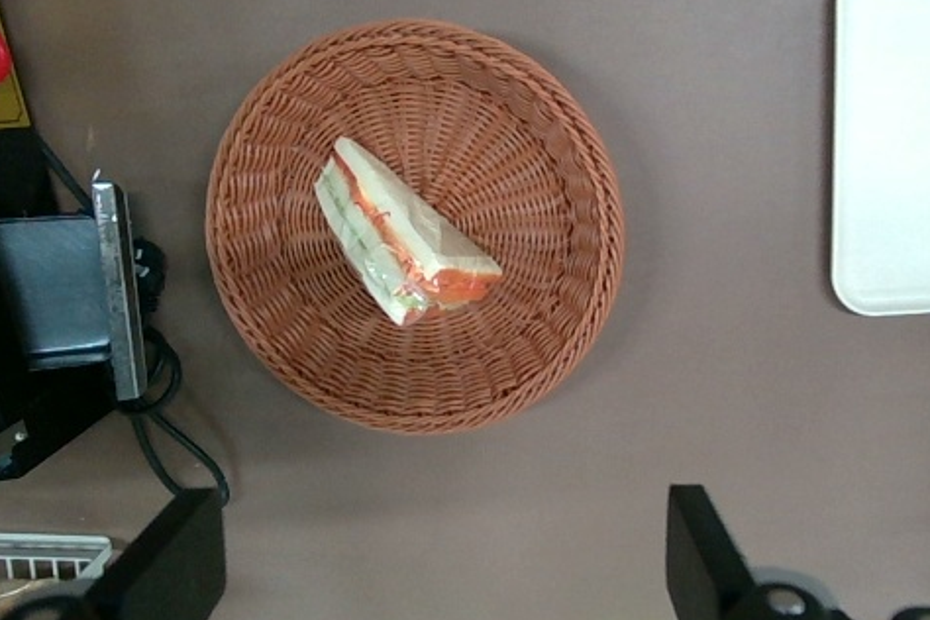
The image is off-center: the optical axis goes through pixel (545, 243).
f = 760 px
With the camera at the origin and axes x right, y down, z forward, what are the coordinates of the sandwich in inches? (-3.6, -0.2, 18.8)
